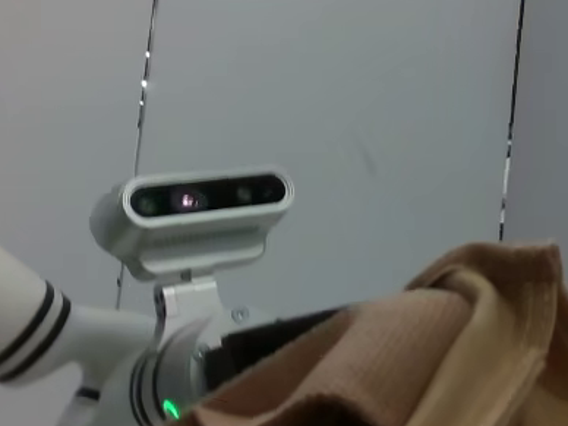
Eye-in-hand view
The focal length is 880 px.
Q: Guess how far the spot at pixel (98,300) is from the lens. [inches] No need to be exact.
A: 33 inches.
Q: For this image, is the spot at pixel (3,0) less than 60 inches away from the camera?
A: Yes.
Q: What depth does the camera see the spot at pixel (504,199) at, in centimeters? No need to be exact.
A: 96 centimeters.
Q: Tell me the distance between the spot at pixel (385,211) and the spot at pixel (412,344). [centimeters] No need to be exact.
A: 71 centimeters.
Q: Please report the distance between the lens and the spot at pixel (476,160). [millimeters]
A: 947 millimeters.
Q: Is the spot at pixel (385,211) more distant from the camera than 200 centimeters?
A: No.
